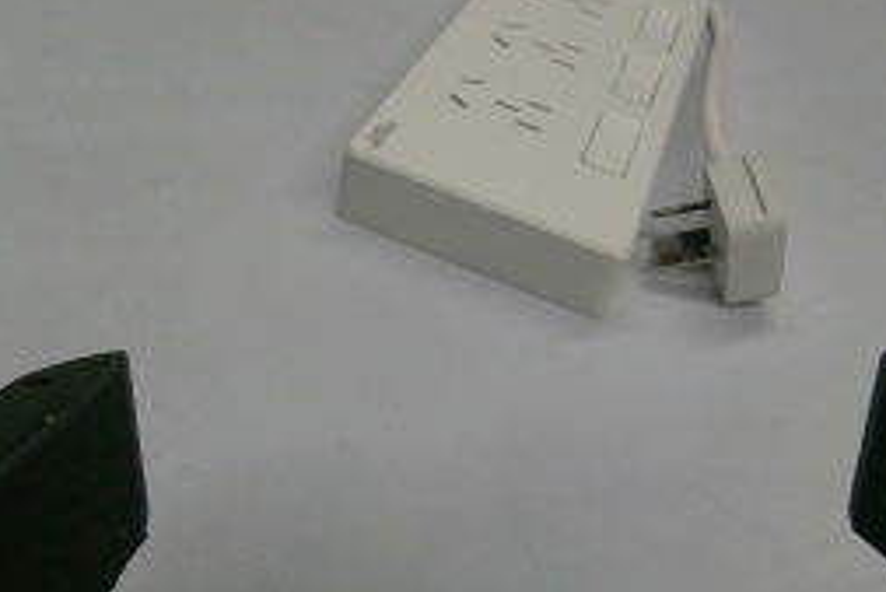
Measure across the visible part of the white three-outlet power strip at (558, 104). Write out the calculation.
Real span: about 8.4 cm
Opposite edges: (428, 53), (662, 146)
Span in the image = sqrt((662 - 428)^2 + (146 - 53)^2) = 252 px
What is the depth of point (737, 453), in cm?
20.3
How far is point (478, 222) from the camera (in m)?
0.217
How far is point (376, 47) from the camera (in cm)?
29.7
